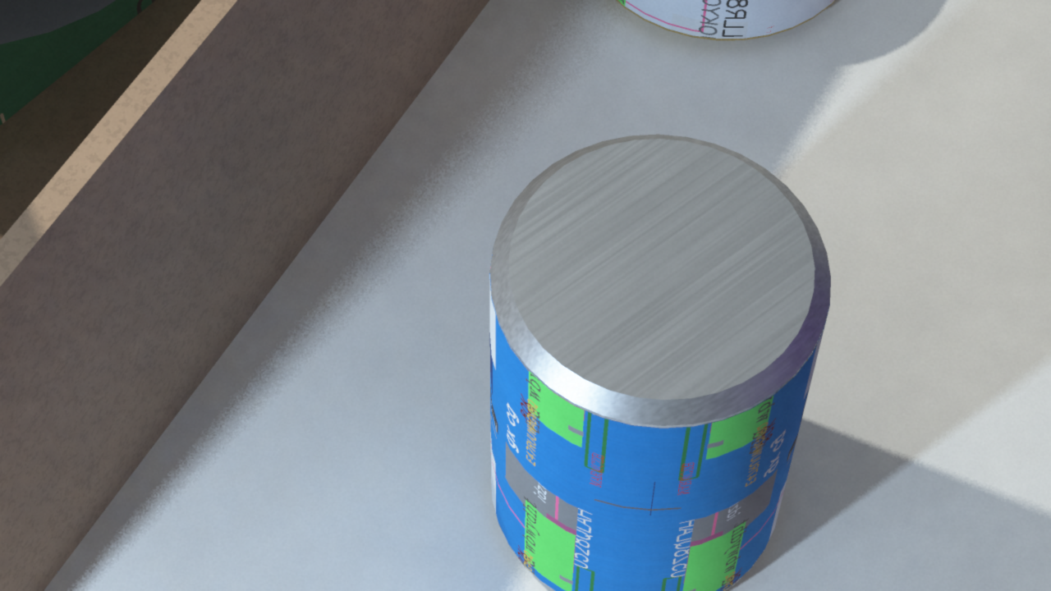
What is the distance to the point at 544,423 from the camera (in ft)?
1.613

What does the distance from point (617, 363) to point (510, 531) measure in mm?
99

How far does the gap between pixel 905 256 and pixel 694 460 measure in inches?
6.10

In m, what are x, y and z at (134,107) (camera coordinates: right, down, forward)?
(-0.086, -0.041, 0.495)

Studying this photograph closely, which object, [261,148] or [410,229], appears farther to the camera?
[410,229]

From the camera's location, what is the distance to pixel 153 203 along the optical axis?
1.706 feet

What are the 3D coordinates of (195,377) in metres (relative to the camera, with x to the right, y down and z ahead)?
(-0.086, 0.021, 0.591)

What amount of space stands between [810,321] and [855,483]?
113mm

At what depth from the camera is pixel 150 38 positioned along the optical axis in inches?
25.61

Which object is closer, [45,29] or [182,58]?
[182,58]

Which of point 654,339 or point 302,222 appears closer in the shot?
point 654,339

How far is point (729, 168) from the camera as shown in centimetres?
50.0

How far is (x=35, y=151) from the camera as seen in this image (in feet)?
2.066

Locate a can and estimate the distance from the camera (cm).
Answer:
(649, 364), 47.5 cm

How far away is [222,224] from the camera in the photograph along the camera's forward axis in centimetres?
56.1

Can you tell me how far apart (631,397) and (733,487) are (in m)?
0.049

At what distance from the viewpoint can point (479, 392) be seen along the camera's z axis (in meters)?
0.596

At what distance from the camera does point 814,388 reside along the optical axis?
597 mm
